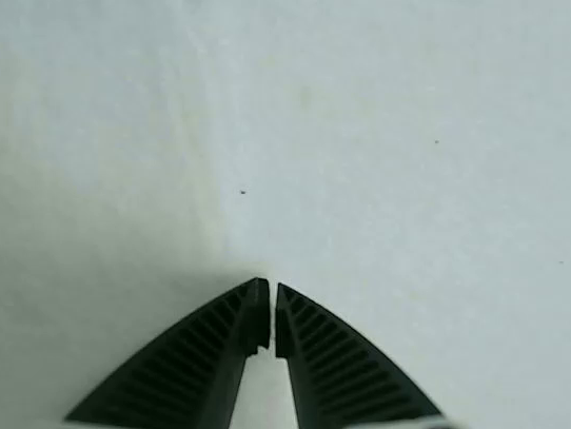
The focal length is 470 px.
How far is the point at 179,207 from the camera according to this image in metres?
0.12

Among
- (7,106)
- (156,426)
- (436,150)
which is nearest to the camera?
(156,426)

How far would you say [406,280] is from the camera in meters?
0.13

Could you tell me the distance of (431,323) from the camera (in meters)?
0.14

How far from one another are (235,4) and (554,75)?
0.09m

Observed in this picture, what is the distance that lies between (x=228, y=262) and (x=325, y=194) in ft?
0.10

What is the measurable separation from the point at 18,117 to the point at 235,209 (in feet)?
0.18

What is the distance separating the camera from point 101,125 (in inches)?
4.53

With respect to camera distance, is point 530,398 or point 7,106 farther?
point 530,398

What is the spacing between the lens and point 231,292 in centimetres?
11.8

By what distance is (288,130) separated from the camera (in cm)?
12.4

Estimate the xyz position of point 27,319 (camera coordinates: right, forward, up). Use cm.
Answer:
(-6.1, 11.4, -2.5)

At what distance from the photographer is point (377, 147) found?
0.13 m

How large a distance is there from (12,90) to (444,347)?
0.13 meters

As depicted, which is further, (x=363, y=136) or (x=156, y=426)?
(x=363, y=136)

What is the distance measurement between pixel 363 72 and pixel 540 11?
57mm

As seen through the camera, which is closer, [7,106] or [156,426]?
[156,426]

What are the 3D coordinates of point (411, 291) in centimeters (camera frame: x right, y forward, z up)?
(3.6, 13.5, -2.2)

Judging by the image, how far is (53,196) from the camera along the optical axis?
11.4 centimetres

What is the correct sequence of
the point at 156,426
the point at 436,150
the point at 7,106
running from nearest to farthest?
the point at 156,426 < the point at 7,106 < the point at 436,150

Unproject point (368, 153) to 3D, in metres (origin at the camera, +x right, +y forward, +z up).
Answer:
(0.023, 0.129, 0.017)

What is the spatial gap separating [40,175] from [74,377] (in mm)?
50

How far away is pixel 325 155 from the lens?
127 mm
